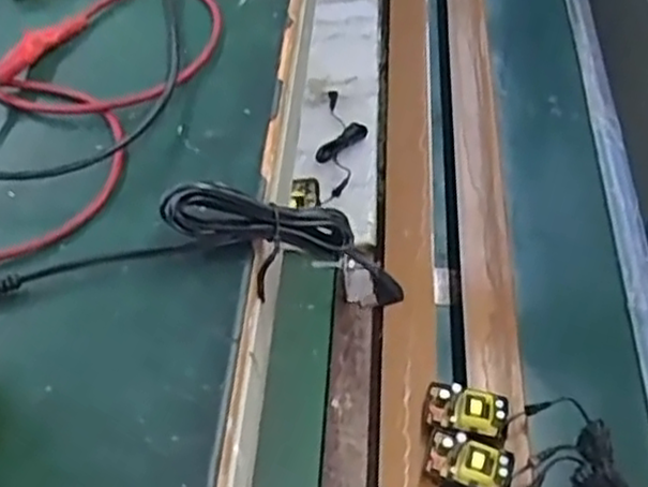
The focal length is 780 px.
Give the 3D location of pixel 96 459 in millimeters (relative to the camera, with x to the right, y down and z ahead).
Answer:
(-73, 69, 252)

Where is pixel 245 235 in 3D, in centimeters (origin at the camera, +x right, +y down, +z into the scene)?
(-3.0, -0.3, 30.3)

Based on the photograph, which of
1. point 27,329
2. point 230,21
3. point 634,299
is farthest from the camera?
point 634,299

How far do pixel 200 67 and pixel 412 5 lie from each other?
2.905ft

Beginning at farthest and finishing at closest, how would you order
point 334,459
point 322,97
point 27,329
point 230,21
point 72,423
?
1. point 322,97
2. point 334,459
3. point 230,21
4. point 27,329
5. point 72,423

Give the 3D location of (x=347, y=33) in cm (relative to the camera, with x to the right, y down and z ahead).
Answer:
(3.4, -30.5, 113.4)

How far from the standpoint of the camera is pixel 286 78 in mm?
382

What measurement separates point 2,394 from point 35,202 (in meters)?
0.092

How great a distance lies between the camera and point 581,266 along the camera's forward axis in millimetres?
857

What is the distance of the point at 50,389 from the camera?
27.0cm

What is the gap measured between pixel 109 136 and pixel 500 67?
0.852m

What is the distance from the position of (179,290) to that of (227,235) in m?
0.028

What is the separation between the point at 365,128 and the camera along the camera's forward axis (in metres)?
0.990

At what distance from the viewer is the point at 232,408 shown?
26.8cm

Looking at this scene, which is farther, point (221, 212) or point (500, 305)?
point (500, 305)

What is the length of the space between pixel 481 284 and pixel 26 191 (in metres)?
0.558

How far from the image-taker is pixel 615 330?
2.663 ft

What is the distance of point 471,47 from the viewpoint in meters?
1.082

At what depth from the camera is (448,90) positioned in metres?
0.985

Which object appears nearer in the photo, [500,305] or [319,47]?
[500,305]

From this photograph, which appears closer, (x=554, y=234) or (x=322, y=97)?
(x=554, y=234)

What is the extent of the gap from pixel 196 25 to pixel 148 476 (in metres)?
0.242

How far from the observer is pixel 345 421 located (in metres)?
0.745
